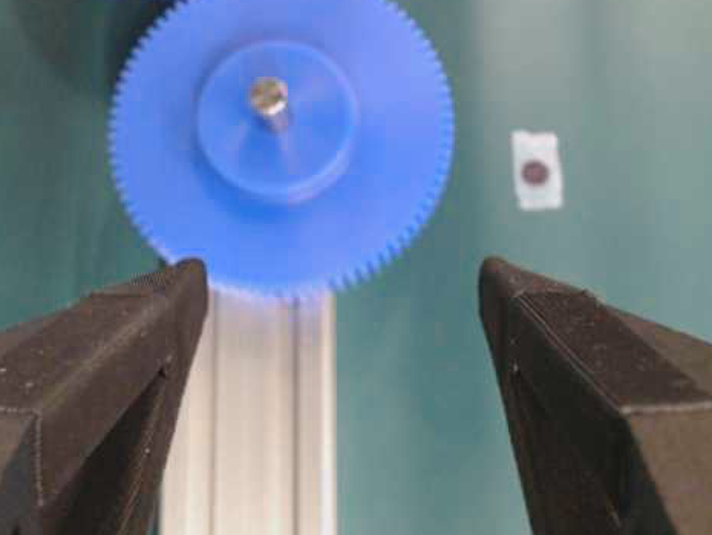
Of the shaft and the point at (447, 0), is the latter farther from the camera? yes
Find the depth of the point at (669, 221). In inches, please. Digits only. 14.7
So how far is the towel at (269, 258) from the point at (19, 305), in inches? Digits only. not in view
